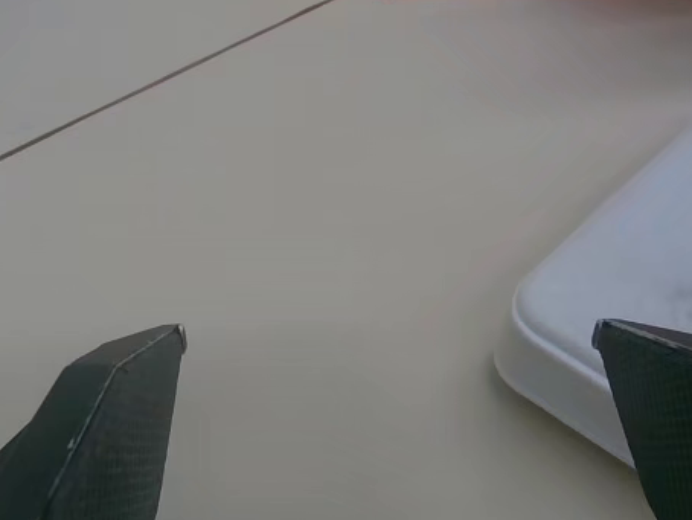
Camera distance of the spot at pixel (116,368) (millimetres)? 73 millimetres
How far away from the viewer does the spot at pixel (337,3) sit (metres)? 0.334 metres
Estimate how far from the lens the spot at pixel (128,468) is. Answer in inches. 2.8 inches
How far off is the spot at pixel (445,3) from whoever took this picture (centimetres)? 33.3 centimetres
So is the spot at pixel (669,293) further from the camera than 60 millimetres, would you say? yes
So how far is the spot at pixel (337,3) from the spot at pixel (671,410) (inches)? 11.9 inches
